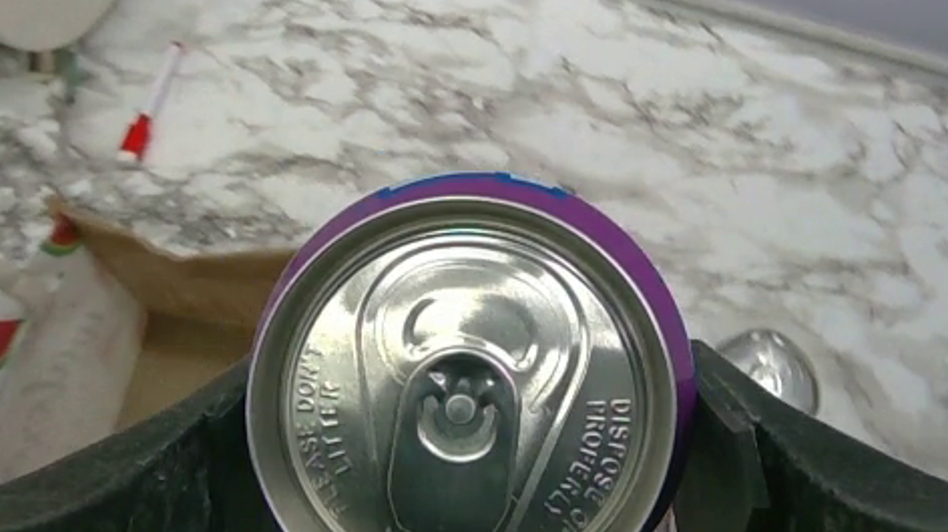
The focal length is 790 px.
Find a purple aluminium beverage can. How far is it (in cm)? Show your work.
Position in the image: (470, 386)
Endpoints: (254, 357), (683, 443)
Apparent size = sqrt((683 - 254)^2 + (443 - 357)^2) = 438 px
Physical size: about 5.5 cm
Distance from the camera = focal length * physical size / apparent size = 790 * 5.5 / 438 = 9.9 cm
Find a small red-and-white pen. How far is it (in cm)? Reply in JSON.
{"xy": [133, 149], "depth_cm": 55.6}
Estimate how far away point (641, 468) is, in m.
0.097
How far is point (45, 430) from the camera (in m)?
0.391
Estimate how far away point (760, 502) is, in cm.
8.9
